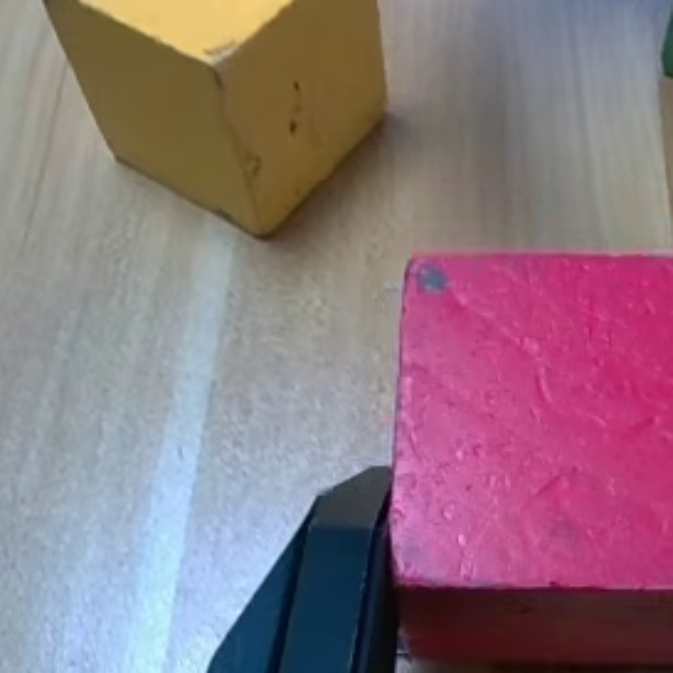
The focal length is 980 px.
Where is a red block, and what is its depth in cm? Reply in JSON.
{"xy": [580, 444], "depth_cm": 10.1}
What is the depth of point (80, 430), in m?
0.161
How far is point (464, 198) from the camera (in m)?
0.185
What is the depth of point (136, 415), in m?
0.162
